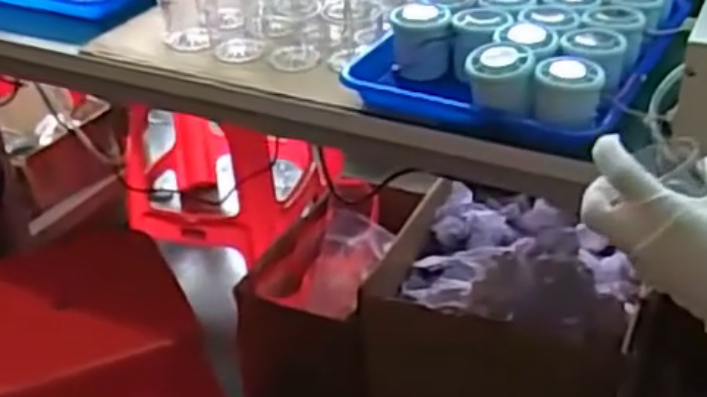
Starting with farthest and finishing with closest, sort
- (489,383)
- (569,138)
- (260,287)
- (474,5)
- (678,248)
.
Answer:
(260,287)
(489,383)
(474,5)
(569,138)
(678,248)

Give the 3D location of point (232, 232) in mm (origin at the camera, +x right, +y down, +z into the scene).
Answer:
(-237, 67, 1795)

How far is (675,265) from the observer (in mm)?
518

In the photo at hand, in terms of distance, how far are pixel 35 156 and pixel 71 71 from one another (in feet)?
3.073

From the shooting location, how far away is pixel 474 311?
118.7cm

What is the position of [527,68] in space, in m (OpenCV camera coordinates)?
(0.142, -0.107, 0.743)

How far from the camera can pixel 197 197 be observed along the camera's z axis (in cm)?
221.5

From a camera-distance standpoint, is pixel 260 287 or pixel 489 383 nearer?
pixel 489 383

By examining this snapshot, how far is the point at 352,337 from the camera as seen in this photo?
1.319 meters

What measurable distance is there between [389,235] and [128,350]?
502mm

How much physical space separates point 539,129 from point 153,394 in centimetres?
56.5

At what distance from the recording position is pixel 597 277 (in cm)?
126.5

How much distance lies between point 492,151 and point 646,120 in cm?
12.9

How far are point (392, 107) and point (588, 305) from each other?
600 millimetres

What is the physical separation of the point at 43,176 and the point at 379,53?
1.209 metres

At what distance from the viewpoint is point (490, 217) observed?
1.501 m

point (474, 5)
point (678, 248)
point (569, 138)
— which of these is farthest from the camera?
point (474, 5)

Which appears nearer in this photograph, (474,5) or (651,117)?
(651,117)

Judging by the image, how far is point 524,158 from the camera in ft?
2.505

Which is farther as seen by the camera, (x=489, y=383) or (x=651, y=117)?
(x=489, y=383)

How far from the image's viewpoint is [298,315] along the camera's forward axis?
4.465 feet

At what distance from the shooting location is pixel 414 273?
1401 mm

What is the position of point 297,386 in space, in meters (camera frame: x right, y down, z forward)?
(-0.088, 0.295, 1.419)
